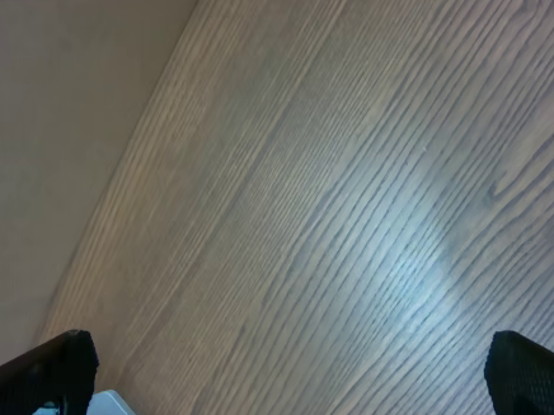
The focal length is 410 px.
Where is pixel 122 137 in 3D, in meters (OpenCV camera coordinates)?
(-0.188, -0.085, 0.504)

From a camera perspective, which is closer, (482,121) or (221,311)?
(482,121)

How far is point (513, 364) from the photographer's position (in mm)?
83

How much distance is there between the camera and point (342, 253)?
15.35 inches

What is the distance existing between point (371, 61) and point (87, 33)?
274mm

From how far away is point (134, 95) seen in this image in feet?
1.584

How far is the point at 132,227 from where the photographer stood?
50.9 cm

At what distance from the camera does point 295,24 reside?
1.365 ft

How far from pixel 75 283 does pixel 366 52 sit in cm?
46.2

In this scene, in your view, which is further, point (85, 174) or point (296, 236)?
point (85, 174)

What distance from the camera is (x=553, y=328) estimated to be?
314mm

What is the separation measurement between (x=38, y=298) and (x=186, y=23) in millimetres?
403

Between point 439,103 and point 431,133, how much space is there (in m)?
0.027

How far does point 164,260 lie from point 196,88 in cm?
20.3

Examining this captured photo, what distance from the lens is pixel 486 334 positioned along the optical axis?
1.097ft

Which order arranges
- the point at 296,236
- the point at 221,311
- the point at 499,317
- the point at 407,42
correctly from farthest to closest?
1. the point at 221,311
2. the point at 296,236
3. the point at 407,42
4. the point at 499,317

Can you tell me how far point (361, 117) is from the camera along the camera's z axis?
15.12 inches

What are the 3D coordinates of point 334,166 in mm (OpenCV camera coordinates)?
(56, -39, 395)

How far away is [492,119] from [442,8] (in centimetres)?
10.9

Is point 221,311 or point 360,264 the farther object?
point 221,311

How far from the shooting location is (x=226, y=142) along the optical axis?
0.451 meters

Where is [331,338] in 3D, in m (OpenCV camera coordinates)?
(0.052, 0.125, 0.394)

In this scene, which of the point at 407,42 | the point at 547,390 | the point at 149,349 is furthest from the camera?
the point at 149,349
